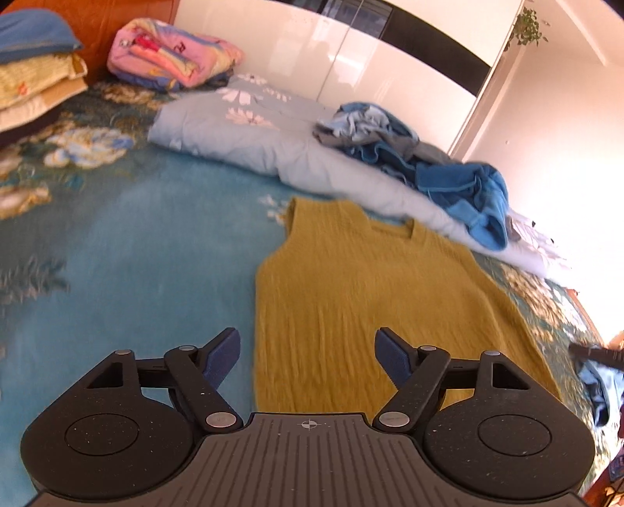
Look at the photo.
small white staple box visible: N
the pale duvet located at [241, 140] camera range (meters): 0.46
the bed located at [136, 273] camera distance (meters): 0.25
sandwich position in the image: No sandwich in view
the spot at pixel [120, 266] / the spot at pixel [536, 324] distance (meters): 0.73
